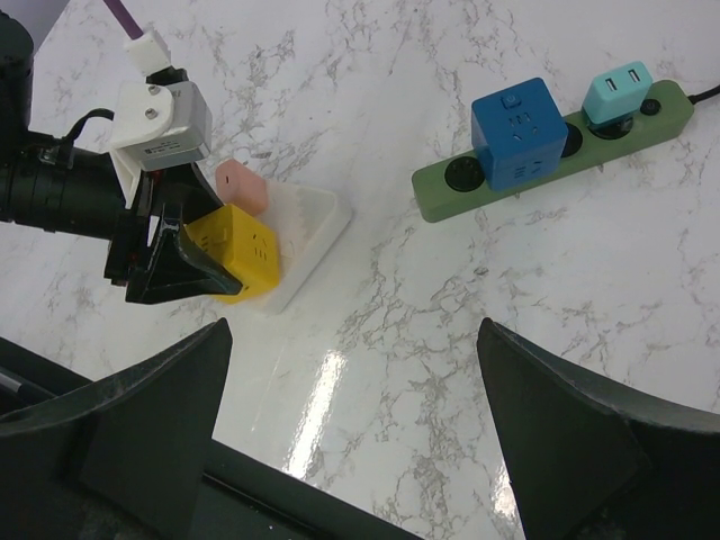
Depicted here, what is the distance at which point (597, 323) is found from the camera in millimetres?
365

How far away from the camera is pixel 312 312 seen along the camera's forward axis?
43.1 centimetres

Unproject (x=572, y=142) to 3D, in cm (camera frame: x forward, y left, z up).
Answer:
(38.9, -19.1, 11.5)

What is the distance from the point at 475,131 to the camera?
370 mm

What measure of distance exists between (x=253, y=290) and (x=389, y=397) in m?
0.151

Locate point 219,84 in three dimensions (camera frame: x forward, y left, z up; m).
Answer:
(0.563, 0.178, 0.240)

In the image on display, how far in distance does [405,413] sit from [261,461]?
0.140 m

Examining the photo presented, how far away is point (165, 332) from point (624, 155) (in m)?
0.486

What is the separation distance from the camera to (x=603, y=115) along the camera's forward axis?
0.364 meters

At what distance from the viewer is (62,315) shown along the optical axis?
506 millimetres

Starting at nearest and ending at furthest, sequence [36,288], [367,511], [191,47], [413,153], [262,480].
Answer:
[367,511] → [262,480] → [413,153] → [36,288] → [191,47]

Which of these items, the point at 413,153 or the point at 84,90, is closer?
the point at 413,153

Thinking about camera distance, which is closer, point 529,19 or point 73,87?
point 529,19

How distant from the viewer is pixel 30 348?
1.648 feet

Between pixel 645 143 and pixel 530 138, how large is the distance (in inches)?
5.55

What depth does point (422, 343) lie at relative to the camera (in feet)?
1.296

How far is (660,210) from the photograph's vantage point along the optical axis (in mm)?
382

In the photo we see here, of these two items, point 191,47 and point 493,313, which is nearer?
point 493,313

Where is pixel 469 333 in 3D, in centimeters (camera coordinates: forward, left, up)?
(38.8, -9.8, -5.5)

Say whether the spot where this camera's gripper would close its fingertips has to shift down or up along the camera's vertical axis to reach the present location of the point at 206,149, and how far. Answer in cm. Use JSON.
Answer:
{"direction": "up", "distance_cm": 8.9}

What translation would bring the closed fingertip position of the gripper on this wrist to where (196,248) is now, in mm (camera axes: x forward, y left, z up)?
(160, 112, 37)

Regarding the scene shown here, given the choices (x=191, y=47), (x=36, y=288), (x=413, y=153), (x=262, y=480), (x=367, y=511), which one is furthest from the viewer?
(x=191, y=47)

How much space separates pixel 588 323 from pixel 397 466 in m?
0.200

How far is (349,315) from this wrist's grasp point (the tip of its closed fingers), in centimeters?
27.2

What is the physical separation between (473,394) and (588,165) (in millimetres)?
234

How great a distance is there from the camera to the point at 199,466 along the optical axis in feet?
0.397

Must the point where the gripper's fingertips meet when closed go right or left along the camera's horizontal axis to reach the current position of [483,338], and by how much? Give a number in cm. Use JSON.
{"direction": "right", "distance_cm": 4.3}
